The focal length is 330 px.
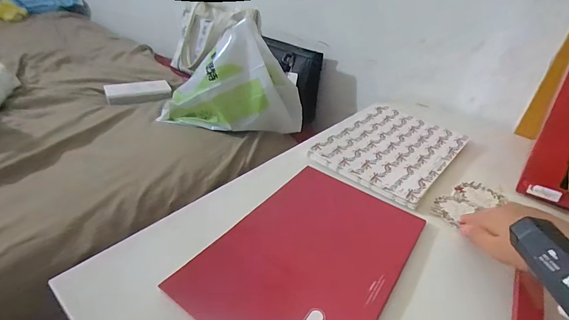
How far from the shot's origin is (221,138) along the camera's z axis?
75.4 cm

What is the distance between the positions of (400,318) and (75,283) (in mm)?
295

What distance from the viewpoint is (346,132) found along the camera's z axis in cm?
56.8

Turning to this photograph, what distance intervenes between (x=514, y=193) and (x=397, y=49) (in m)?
0.43

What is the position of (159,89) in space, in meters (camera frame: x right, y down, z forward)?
(-0.352, -0.198, 0.929)

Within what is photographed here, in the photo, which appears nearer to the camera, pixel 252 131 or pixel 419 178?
pixel 419 178

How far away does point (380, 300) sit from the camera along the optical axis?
0.31 metres

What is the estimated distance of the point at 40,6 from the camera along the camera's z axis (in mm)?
1505

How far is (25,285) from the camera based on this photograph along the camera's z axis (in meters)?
0.49

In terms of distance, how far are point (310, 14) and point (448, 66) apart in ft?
1.23

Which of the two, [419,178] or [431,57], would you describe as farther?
[431,57]

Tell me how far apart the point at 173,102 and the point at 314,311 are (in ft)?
1.98

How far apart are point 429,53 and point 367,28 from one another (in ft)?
0.54

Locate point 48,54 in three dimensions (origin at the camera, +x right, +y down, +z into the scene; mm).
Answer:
(-791, -354, 1103)

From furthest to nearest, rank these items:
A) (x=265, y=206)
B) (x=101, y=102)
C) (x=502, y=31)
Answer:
(x=101, y=102)
(x=502, y=31)
(x=265, y=206)

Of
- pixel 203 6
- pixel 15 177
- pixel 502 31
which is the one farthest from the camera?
pixel 203 6

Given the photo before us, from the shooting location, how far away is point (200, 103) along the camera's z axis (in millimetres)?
732

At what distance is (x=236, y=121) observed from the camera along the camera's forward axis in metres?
0.74

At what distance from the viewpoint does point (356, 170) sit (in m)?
0.47

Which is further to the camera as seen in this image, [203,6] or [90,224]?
[203,6]

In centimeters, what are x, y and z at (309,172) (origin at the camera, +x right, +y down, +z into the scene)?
(3.6, 1.8, 47.2)

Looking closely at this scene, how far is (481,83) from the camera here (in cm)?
68.6

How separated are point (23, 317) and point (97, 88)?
2.006ft
